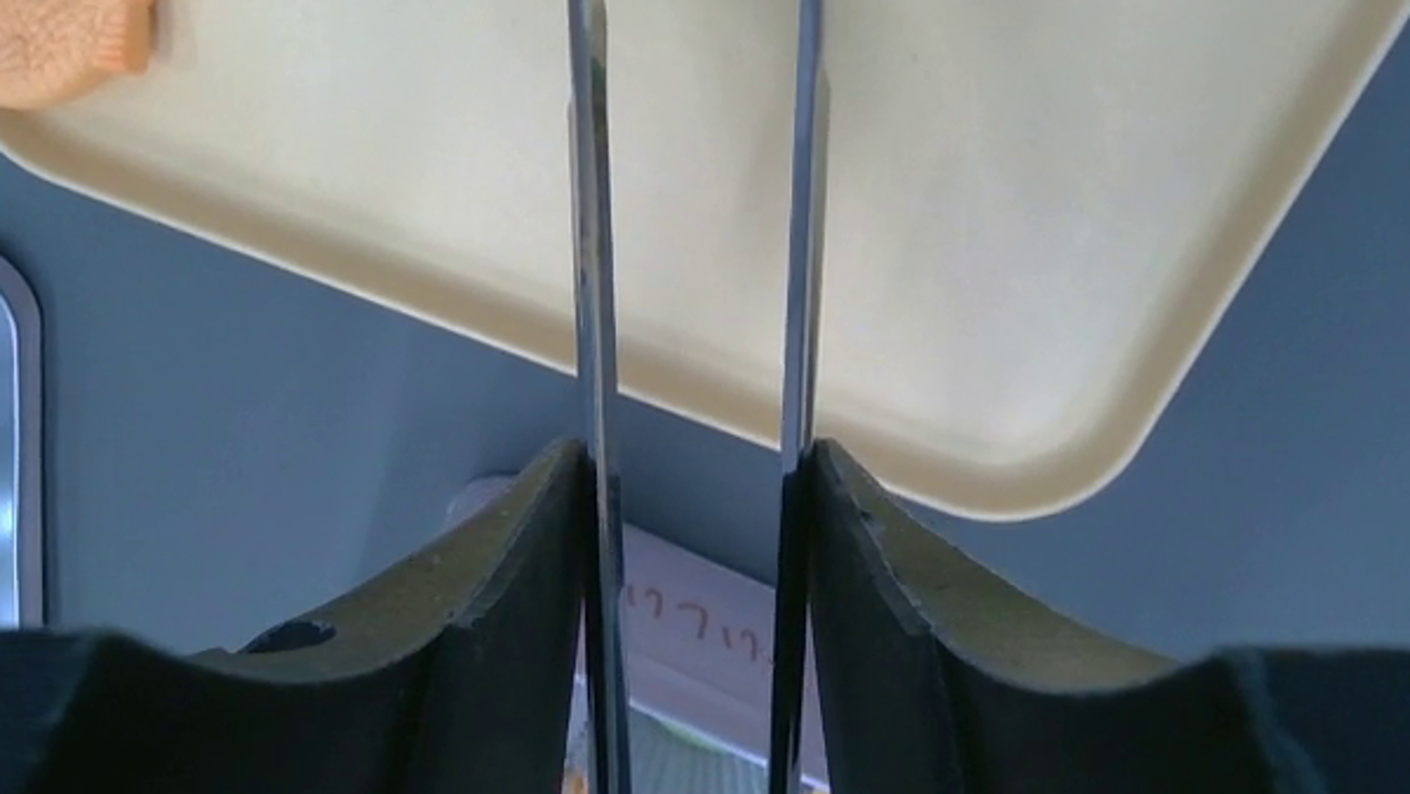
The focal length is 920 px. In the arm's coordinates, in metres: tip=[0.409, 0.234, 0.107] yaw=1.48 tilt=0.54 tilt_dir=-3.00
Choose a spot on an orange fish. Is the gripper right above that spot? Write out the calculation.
Orange fish: pixel (59, 15)
Where the gripper would land: (749, 298)
Error right in the picture ≈ -0.158 m
Error up in the picture ≈ 0.065 m
Picture right, in the arm's axes = (cos(yaw), sin(yaw)) = (cos(1.48), sin(1.48)) = (0.091, 0.996)
Picture up, in the arm's axes = (-sin(yaw), cos(yaw)) = (-0.996, 0.091)
Move = error right × picture right + error up × picture up = -0.158 × (0.091, 0.996) + 0.065 × (-0.996, 0.091) = (-0.079, -0.151) m
New position = tip + move = (0.409, 0.234) + (-0.079, -0.151) = (0.330, 0.083) m
Distance to move = √((-0.079)² + (-0.151)²) = 0.170 m
Lined up (within 0.02 m)? 0.170 ≥ 0.02, so no
